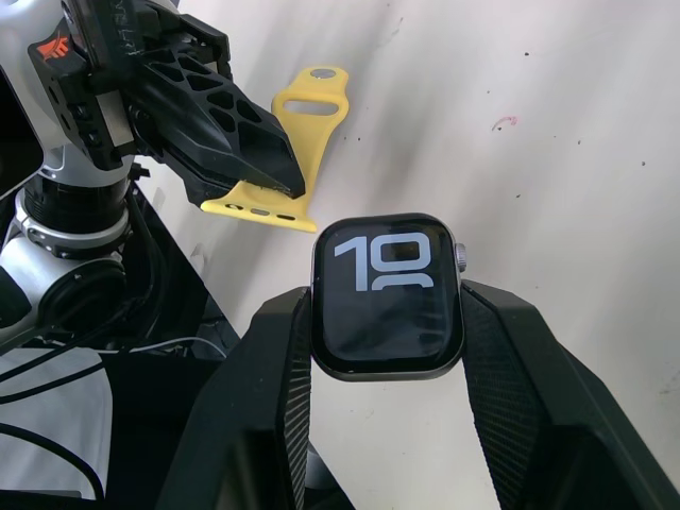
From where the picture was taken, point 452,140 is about 8.2 in away.
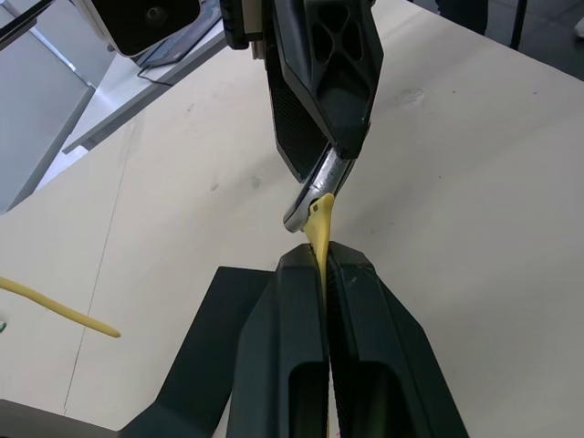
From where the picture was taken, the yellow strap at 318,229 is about 3.5 in away.
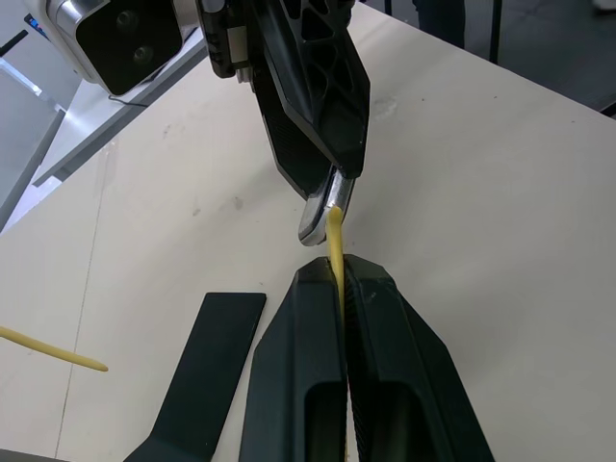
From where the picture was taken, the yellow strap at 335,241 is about 3.6 in away.
